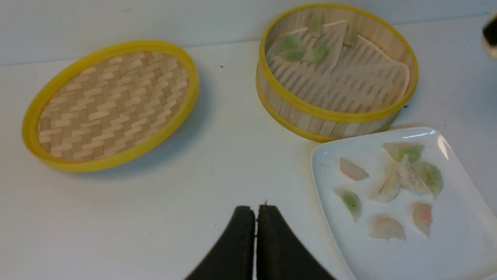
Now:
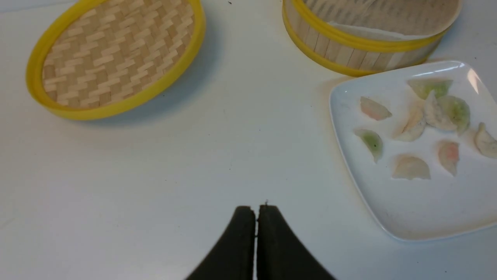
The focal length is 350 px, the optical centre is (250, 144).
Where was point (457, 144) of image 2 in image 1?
[430, 206]
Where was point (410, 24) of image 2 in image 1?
[384, 94]
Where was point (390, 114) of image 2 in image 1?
[367, 175]
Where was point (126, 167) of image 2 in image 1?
[112, 220]
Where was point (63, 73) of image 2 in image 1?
[58, 126]
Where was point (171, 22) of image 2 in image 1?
[167, 83]
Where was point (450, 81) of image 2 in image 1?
[422, 146]
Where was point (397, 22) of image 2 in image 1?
[373, 92]
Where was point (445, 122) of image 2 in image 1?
[418, 185]
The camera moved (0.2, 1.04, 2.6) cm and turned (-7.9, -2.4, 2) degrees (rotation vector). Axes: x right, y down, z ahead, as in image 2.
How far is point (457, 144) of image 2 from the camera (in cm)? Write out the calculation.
In image 1: (430, 206)
Lens distortion: small
Corrected for the turn = (430, 206) rotated by (7.9, 2.4, -2) degrees = (448, 151)
Shift in x = 448 - 457 = -9 px, too small to triangulate
Depth by eye ≈ 48.3 cm
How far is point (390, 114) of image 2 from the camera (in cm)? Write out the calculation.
In image 1: (367, 175)
Lens distortion: small
Corrected for the turn = (367, 175) rotated by (7.9, 2.4, -2) degrees = (383, 122)
Shift in y = 122 - 114 = 8 px, too small to triangulate
Depth by eye ≈ 50.0 cm
